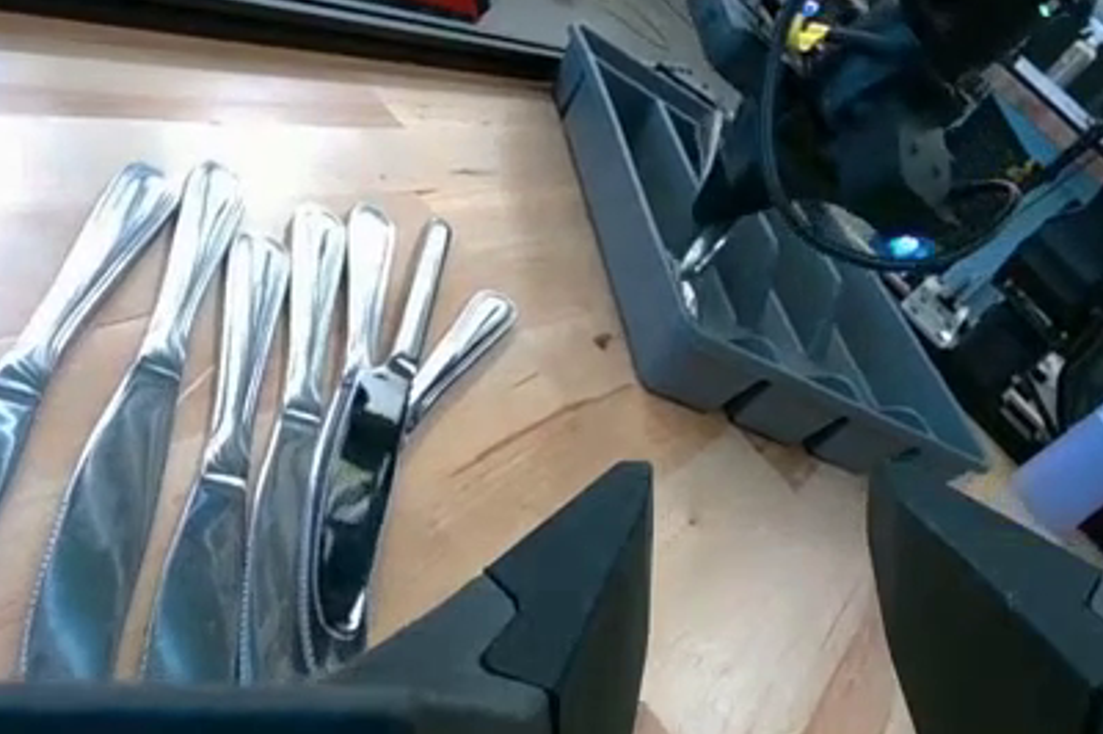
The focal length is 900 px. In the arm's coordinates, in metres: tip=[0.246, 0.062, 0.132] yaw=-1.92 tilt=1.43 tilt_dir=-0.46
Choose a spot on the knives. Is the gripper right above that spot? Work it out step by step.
Knives: at (210, 478)
Spot straight below the gripper: below the picture
Error right in the picture ~ -0.058 m
Error up in the picture ~ 0.092 m
Picture right, in the arm's axes = (cos(yaw), sin(yaw)) = (cos(-1.92), sin(-1.92)) = (-0.342, -0.940)
Picture up, in the arm's axes = (-sin(yaw), cos(yaw)) = (0.940, -0.342)
Move = error right * picture right + error up * picture up = -0.058 * (-0.342, -0.940) + 0.092 * (0.940, -0.342) = (0.106, 0.023) m
New position = tip + move = (0.246, 0.062) + (0.106, 0.023) = (0.352, 0.085) m
Distance to move = sqrt(0.106**2 + 0.023**2) = 0.108 m
Lined up (within 0.02 m)? 0.108 >= 0.02, so no
